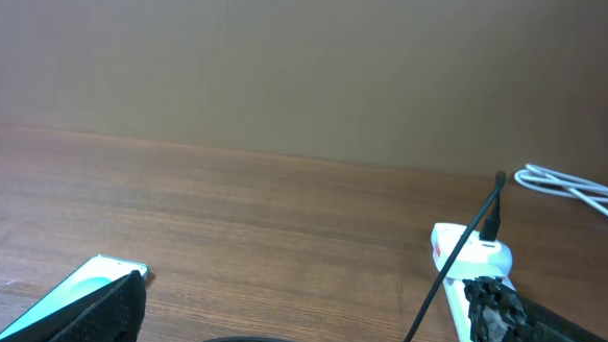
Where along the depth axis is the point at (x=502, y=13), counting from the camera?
50.3 cm, roughly.
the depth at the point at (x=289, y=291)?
Depth: 34.2 cm.
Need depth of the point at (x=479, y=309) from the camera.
Close to 9.1 cm.
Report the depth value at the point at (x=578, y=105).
Roughly 54.6 cm.
